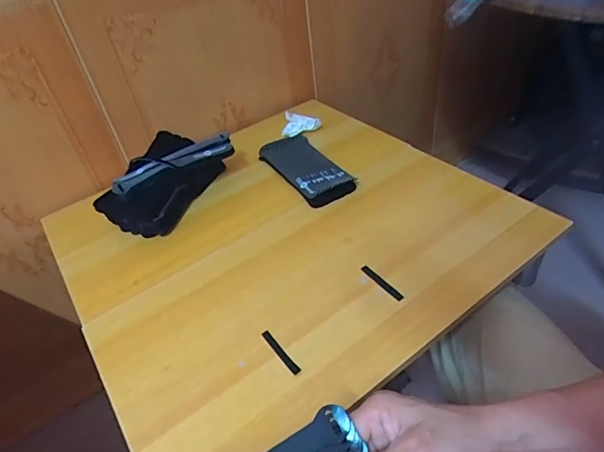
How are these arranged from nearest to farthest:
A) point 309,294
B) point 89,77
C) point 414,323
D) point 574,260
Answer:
point 414,323 → point 309,294 → point 89,77 → point 574,260

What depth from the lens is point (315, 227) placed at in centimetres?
63.8

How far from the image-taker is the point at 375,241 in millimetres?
615

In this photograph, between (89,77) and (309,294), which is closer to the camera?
(309,294)

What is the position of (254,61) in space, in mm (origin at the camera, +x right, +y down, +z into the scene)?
(-97, -341, 884)

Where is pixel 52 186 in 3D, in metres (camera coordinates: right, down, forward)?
(-0.428, -0.068, 0.735)

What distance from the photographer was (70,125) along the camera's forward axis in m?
0.704

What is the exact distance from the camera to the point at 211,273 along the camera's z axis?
0.598m

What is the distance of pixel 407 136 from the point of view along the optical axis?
1.465m

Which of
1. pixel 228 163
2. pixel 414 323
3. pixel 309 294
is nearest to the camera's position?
pixel 414 323

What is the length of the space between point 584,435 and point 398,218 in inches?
14.43

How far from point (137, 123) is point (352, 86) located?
60.4 cm

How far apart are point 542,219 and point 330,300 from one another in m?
0.326

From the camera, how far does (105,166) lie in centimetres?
77.0

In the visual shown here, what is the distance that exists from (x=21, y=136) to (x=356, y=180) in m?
0.534

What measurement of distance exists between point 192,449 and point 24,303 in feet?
1.934

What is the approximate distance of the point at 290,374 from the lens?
464 millimetres

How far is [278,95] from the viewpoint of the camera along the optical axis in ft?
3.120

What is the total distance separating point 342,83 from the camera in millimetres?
1131

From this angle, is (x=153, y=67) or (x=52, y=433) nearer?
(x=153, y=67)

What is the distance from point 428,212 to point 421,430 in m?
0.390

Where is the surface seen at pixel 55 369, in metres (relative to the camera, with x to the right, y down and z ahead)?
(-0.519, 0.303, 0.902)

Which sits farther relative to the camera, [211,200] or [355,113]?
[355,113]
